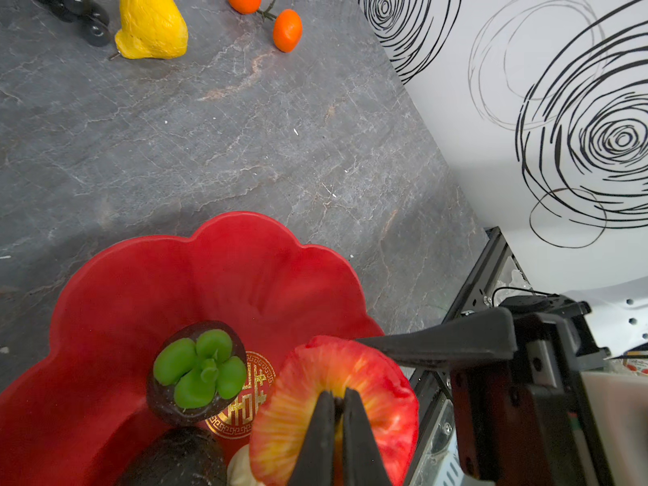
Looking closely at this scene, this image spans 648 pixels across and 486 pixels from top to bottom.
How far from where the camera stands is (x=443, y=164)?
55.4 centimetres

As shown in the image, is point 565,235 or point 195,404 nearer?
point 195,404

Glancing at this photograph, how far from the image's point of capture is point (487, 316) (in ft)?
0.400

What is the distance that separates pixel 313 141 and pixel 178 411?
305mm

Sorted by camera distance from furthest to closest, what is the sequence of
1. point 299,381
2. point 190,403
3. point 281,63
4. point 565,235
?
1. point 565,235
2. point 281,63
3. point 190,403
4. point 299,381

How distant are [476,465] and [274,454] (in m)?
0.110

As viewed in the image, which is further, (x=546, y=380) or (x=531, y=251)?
(x=531, y=251)

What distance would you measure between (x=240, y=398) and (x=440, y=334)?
17.5 centimetres

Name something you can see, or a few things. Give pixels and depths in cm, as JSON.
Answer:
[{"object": "red scalloped fruit bowl", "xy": [143, 295], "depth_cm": 18.9}, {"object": "mangosteen", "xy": [197, 373], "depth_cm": 16.2}, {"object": "dark avocado", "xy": [181, 458], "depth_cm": 15.4}]

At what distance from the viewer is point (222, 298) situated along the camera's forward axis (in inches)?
9.36

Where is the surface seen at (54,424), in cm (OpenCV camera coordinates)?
(-13.9, 8.8, 14.8)

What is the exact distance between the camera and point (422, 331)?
0.418 ft

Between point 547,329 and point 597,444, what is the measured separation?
1.67 inches

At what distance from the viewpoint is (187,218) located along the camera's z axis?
24.8 cm

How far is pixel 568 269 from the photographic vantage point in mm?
540

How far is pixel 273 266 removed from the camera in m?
0.248

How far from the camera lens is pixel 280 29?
35.5 centimetres

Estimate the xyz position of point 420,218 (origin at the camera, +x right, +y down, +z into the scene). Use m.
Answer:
(0.163, -0.037, 0.445)
